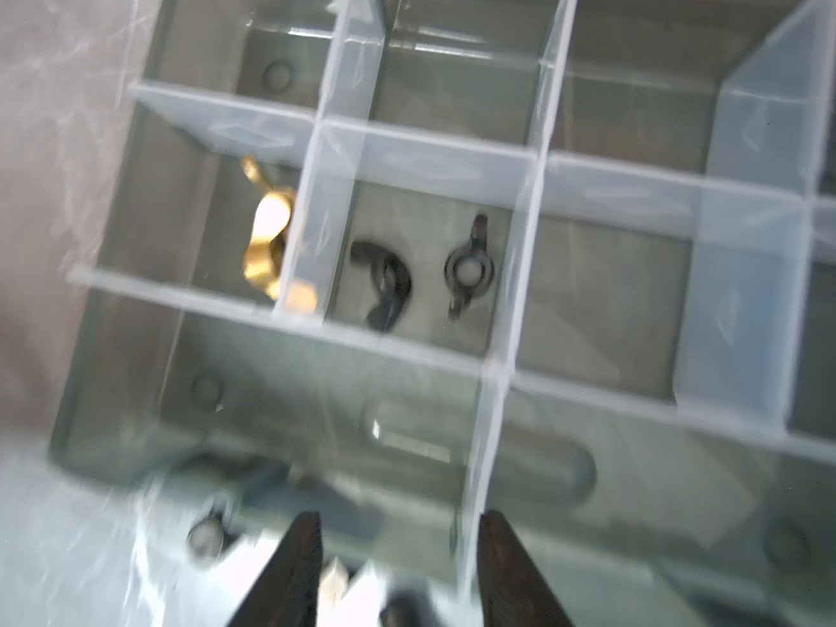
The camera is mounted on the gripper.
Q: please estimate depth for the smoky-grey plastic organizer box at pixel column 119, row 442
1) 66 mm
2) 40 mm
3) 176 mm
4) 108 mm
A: 3
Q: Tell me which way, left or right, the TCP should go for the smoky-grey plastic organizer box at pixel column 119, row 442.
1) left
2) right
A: 1
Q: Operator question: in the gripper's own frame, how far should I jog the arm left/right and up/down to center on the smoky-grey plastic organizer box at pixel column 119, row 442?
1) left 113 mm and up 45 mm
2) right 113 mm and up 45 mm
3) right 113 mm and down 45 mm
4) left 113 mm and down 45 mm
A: 4
